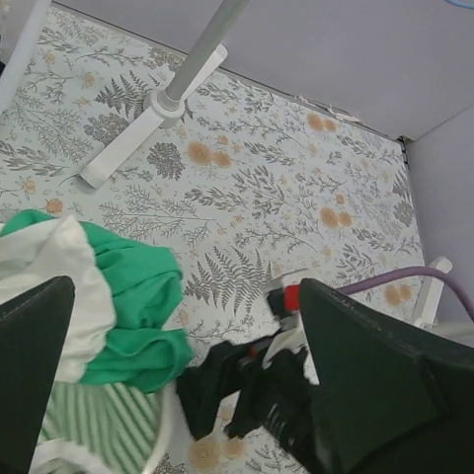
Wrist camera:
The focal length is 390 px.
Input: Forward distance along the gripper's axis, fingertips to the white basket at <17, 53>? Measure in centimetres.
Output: 32.0 centimetres
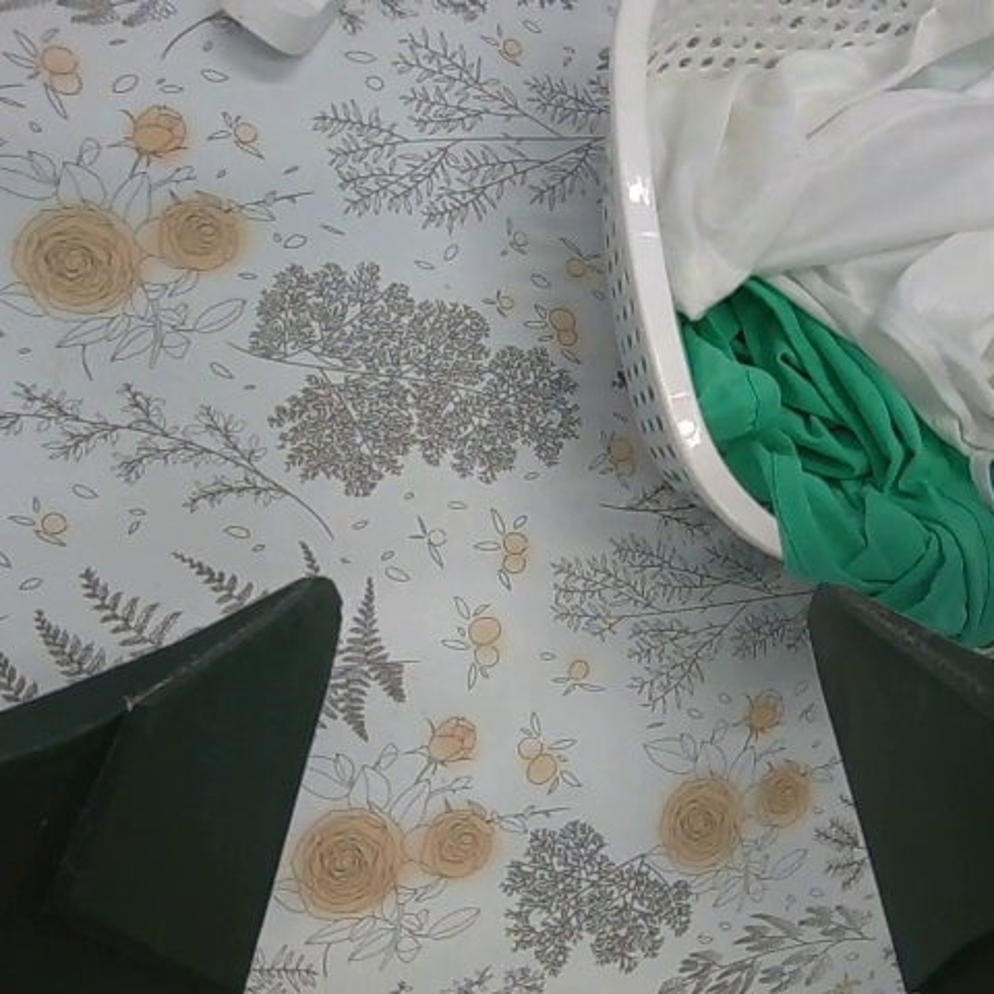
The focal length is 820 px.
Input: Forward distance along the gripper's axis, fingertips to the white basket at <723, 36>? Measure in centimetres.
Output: 28.2 centimetres
